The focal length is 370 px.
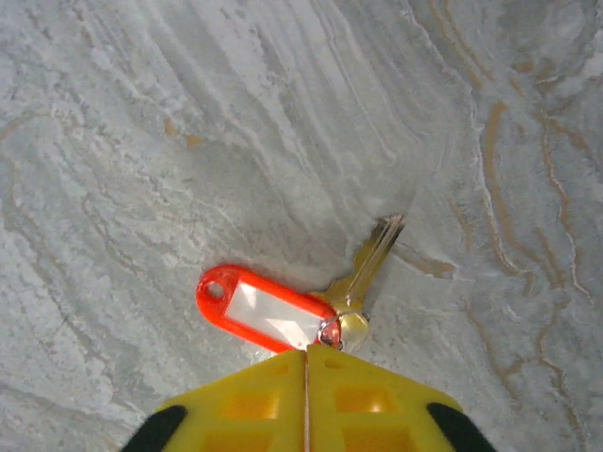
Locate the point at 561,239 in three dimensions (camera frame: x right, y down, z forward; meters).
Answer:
(0.079, 0.004, 0.112)

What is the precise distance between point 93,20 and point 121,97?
20mm

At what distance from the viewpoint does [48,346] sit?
0.417ft

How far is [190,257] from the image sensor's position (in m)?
0.117

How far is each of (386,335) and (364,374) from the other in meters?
0.050

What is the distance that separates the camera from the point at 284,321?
12.0 cm

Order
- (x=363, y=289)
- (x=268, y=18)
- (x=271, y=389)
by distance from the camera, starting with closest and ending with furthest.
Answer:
(x=271, y=389) → (x=268, y=18) → (x=363, y=289)

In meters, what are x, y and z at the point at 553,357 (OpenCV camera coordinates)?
(0.084, 0.044, 0.122)

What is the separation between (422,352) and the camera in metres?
0.123

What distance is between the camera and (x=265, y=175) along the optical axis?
109 millimetres

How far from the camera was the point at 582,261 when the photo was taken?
113 mm

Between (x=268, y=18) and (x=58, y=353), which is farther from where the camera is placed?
(x=58, y=353)

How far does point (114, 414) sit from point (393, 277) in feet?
0.372

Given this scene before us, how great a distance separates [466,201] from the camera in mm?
109

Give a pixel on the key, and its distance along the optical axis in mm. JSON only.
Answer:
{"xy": [377, 255], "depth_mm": 114}

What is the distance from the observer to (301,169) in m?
0.108

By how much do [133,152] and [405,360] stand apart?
0.359ft

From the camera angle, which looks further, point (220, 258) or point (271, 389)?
point (220, 258)
